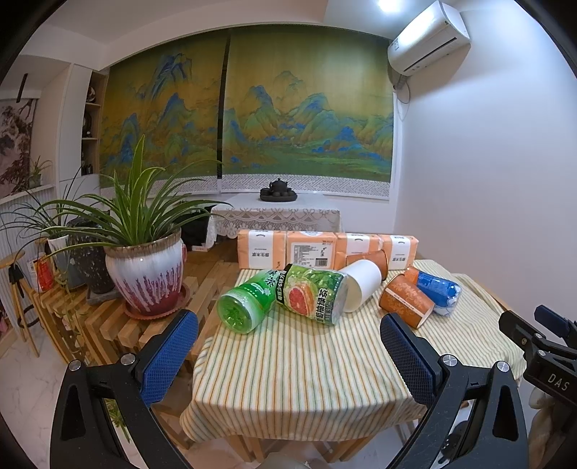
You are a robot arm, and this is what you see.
Grasp planning: width of the green bottle near (245, 305) (cm)?
5.8

Out of the green bottle near (245, 305) and the white cup near (363, 274), which one is the farther away?
white cup

What is the distance between the camera and the potted plant near (139, 235) (cm)?
31.2

